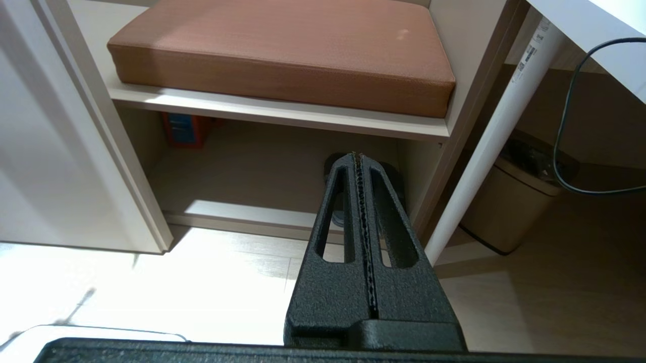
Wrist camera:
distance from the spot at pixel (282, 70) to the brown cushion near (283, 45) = 64 mm
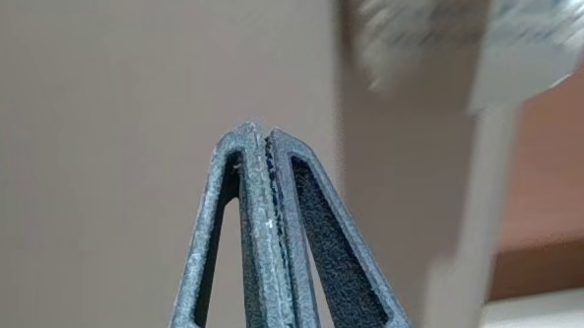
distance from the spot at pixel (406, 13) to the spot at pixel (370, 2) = 15 mm
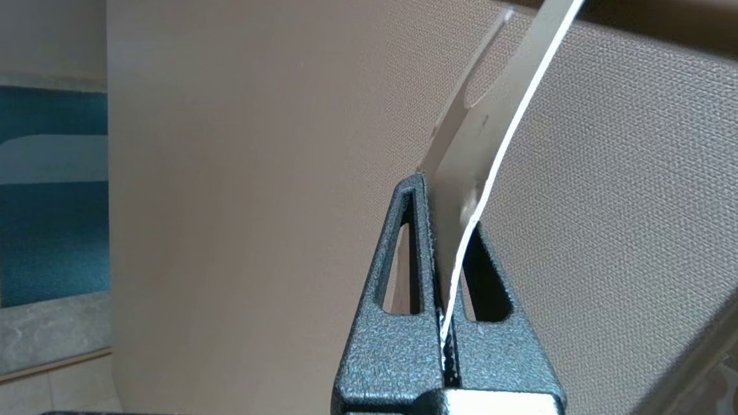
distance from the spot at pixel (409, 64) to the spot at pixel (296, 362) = 253 mm
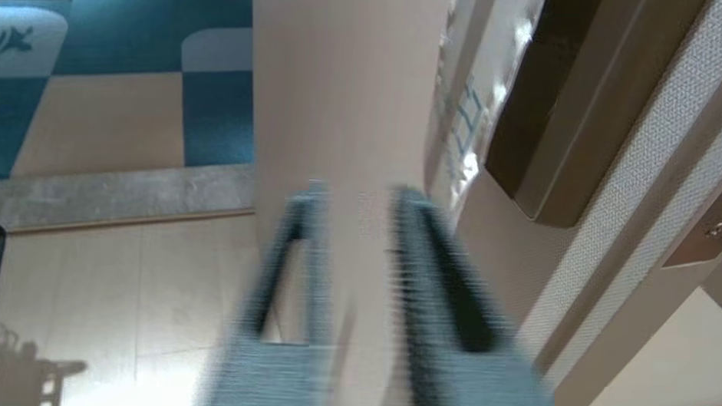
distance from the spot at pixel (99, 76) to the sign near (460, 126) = 2090 mm
